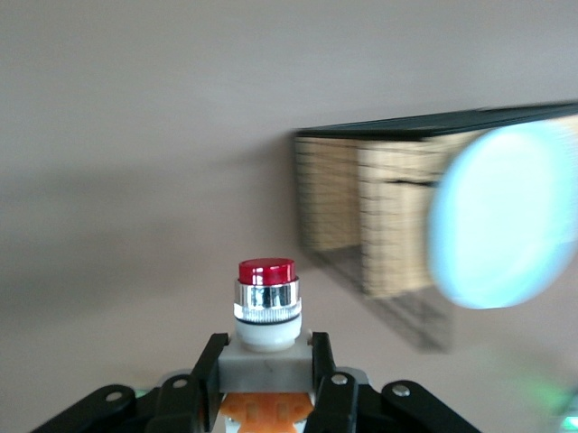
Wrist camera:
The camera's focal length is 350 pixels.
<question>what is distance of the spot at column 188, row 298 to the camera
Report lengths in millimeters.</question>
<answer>435 millimeters.</answer>
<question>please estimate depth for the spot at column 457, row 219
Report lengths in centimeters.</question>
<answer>30.5 centimeters.</answer>
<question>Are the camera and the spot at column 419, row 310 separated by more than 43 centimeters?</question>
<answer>Yes.</answer>
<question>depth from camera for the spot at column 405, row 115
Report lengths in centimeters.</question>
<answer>47.9 centimeters.</answer>
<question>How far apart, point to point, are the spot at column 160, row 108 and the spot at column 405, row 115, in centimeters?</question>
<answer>31.7 centimeters.</answer>
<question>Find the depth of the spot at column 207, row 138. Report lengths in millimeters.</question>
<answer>396 millimeters.</answer>
